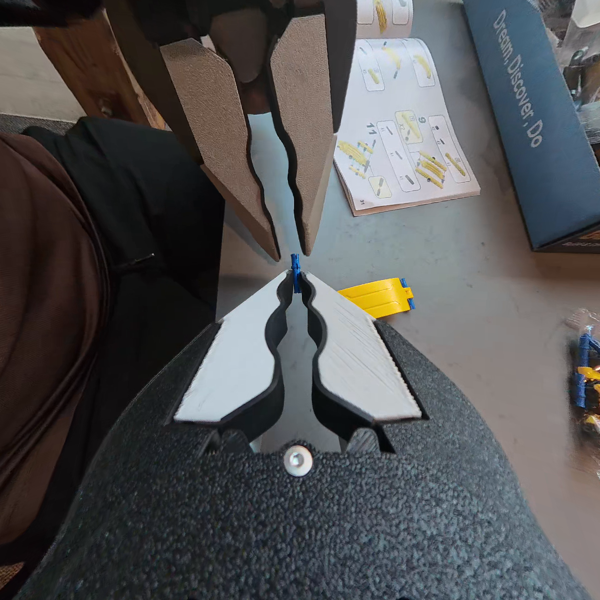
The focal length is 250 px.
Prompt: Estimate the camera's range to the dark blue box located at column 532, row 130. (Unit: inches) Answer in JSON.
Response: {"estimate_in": 8.5}

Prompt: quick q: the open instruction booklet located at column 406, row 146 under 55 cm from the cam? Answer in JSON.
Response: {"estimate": true}

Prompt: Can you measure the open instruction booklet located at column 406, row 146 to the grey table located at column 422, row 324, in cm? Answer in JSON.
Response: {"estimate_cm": 15.9}

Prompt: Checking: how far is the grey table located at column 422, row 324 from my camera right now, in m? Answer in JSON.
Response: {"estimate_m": 0.184}

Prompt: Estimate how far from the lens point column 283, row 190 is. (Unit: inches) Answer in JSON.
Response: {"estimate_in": 7.6}

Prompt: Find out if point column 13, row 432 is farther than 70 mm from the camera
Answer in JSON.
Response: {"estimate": true}

